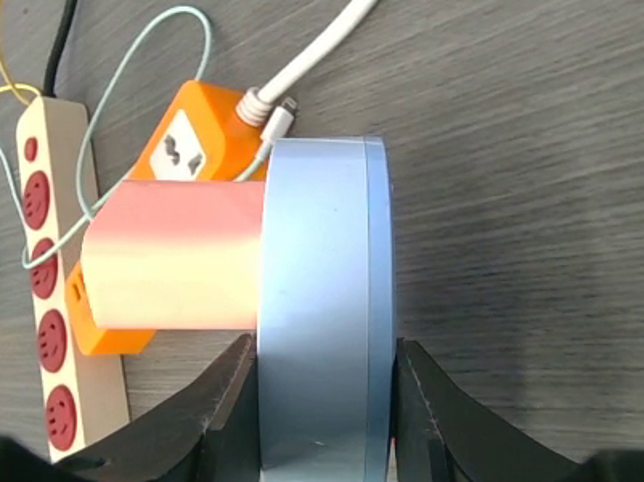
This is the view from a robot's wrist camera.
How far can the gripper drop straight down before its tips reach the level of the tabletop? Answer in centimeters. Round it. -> 7cm
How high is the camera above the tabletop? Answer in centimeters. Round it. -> 18cm
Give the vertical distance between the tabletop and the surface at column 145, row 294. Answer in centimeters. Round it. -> 11cm
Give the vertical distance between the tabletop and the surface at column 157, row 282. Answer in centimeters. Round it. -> 11cm
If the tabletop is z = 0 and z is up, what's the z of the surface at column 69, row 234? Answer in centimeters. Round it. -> 3cm
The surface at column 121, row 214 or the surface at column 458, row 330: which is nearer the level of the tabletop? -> the surface at column 458, row 330
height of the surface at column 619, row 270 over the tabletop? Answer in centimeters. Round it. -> 0cm
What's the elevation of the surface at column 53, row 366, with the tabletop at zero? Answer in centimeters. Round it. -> 3cm
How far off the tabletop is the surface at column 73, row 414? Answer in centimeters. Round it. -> 3cm
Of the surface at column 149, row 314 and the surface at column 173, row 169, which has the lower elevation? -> the surface at column 173, row 169
